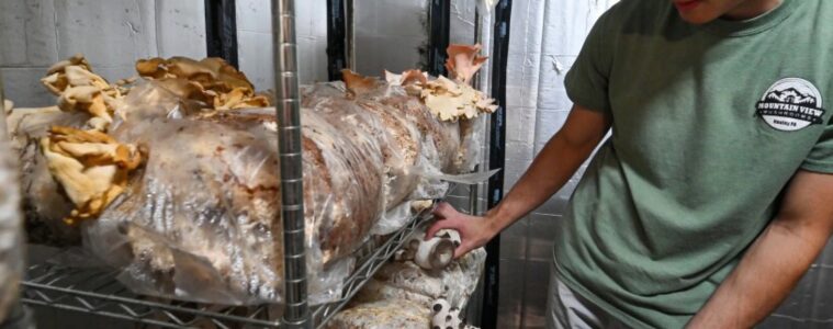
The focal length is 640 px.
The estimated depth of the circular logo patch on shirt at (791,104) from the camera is 915 mm.
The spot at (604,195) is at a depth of 1143 mm.
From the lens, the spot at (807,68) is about 918 mm away.
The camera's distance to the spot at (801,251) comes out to 949 mm.
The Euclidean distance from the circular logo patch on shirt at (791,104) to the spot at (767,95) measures 38 mm.
